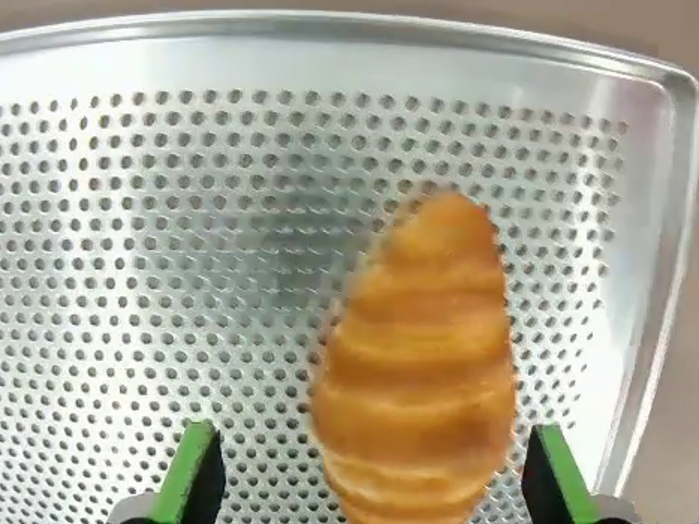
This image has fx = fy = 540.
From the lens, point (297, 343) is about 19.1 cm away.
The distance from point (559, 307) to point (388, 5) is 12.7 cm.
Point (606, 455) lies at roughly 21.7 cm from the camera.
